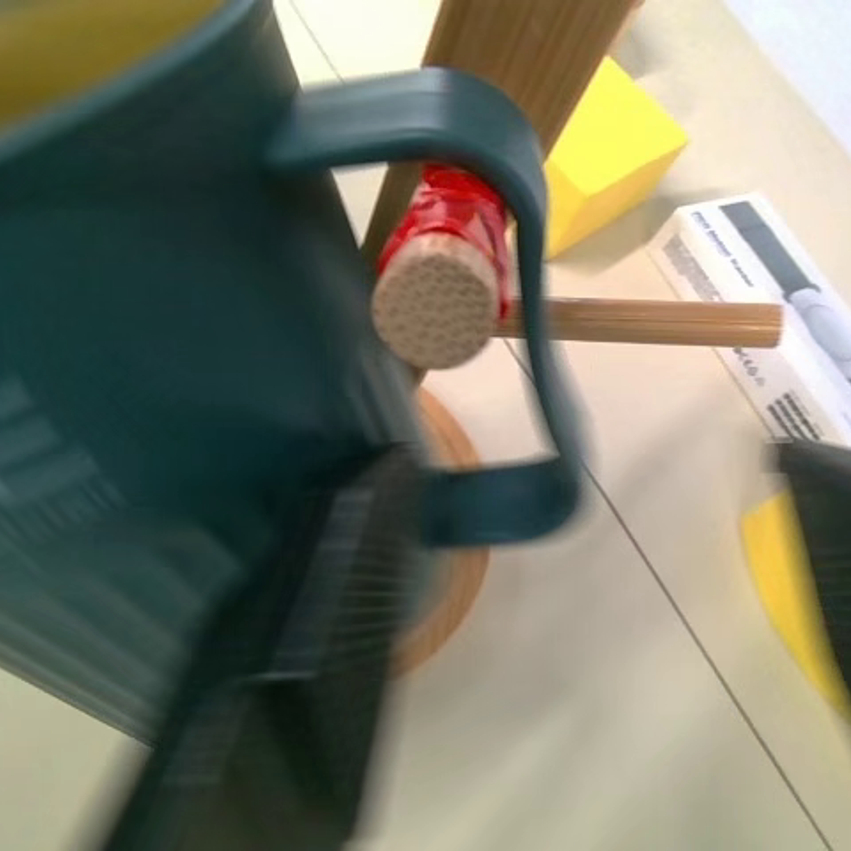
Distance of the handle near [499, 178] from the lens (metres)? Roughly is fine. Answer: Relative to the camera, the handle near [499, 178] sits at a depth of 0.07 m.
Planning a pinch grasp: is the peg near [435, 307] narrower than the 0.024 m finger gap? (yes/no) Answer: Yes
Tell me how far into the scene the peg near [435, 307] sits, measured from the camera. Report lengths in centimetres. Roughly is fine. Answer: The camera sees the peg near [435, 307] at a depth of 6 cm.
